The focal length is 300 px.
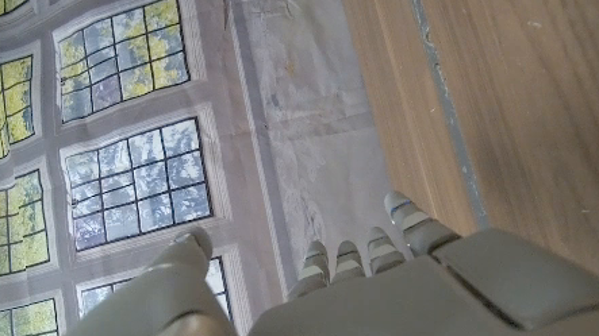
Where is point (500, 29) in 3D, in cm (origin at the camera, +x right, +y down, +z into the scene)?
(10.9, -6.8, 17.3)

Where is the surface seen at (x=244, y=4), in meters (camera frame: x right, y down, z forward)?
(-0.102, -0.270, 0.584)

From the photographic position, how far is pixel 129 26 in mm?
605

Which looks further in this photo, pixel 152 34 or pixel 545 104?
pixel 152 34

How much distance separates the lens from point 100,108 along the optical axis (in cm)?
58.1

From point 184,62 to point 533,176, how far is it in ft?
1.822

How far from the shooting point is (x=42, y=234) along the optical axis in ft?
1.847

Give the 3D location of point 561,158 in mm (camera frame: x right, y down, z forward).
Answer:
(125, -3, 146)

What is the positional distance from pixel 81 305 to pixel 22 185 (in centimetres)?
26.5

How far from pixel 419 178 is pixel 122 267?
500 millimetres

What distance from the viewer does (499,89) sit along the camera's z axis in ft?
0.600

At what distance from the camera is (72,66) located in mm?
615

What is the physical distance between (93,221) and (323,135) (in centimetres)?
43.9

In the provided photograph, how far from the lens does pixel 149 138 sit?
0.549 meters

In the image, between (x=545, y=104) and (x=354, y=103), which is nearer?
(x=545, y=104)

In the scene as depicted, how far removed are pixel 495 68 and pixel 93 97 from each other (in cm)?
65.3

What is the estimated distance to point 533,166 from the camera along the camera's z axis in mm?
165

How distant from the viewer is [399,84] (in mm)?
356

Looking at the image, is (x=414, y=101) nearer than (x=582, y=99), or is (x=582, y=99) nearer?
(x=582, y=99)

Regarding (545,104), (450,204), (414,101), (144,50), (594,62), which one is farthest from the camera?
(144,50)

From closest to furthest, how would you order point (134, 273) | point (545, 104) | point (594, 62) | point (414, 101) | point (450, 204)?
point (594, 62)
point (545, 104)
point (450, 204)
point (414, 101)
point (134, 273)

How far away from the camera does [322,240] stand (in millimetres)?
485

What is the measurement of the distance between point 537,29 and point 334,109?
0.389 meters
